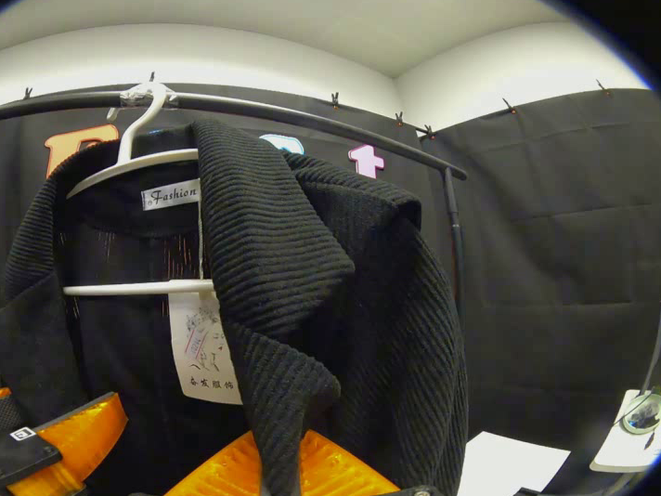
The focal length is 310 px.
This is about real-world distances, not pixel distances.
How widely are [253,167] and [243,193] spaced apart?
25 mm

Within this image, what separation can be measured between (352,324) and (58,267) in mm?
213

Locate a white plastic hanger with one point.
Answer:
(133,162)

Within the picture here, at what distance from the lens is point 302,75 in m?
1.91

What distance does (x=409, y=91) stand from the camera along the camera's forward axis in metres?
2.26

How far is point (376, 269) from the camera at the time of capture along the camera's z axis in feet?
0.48

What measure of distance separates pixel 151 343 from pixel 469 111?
227.8 centimetres

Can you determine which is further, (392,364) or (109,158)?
(109,158)

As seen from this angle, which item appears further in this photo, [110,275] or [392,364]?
[110,275]

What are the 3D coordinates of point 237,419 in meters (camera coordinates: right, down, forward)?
(-0.065, 0.145, 0.179)

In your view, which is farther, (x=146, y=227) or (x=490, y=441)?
(x=490, y=441)

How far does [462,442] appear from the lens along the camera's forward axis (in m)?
0.12

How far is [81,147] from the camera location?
709 millimetres

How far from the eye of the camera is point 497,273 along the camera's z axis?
1171 mm

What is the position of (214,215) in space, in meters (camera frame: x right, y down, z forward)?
(-0.048, -0.016, 0.119)

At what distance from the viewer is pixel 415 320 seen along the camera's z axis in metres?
0.14

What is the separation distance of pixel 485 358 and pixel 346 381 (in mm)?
1264

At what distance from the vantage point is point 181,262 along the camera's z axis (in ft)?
0.58
